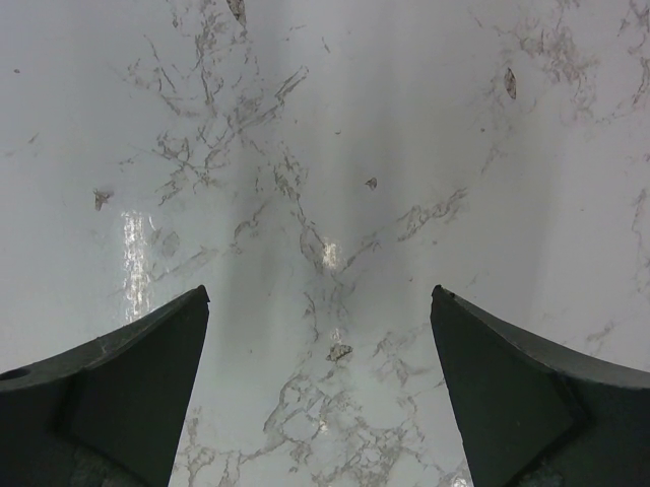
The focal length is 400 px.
From the lens, the spot at <54, 316> is about 17.4 centimetres away.
From the lens, the spot at <327, 423> is about 19.6 centimetres away.
From the lens, the spot at <119, 315> is about 17.7 centimetres away.
From the lens, the spot at <122, 142> is about 16.8 centimetres away.
From the lens, the spot at <379, 66> is about 17.6 centimetres away.
From the lens, the spot at <388, 340> is about 19.4 centimetres away.
Along the camera's viewing axis, the spot at <174, 244> is 17.6 centimetres out.
